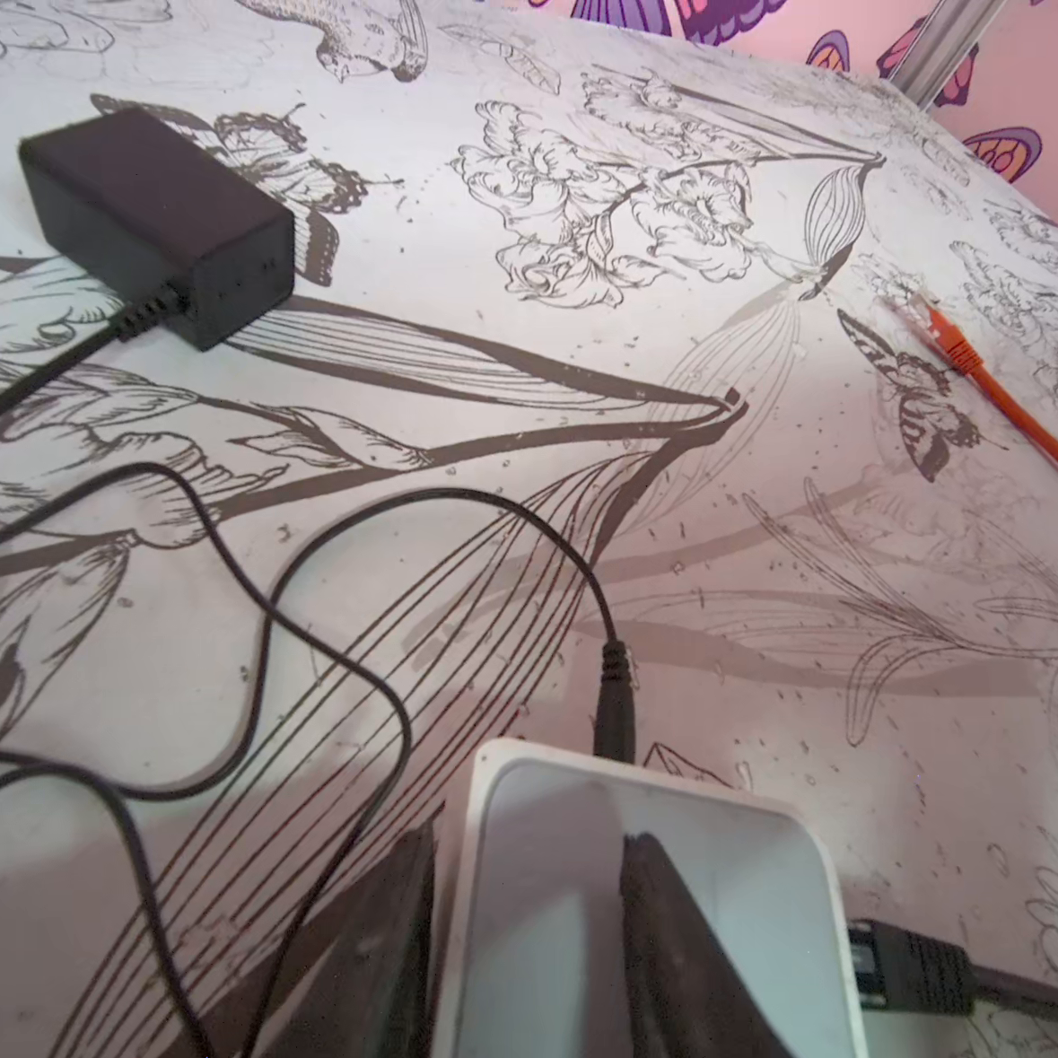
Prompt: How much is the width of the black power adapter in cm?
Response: 3.9

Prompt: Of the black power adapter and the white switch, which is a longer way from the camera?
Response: black power adapter

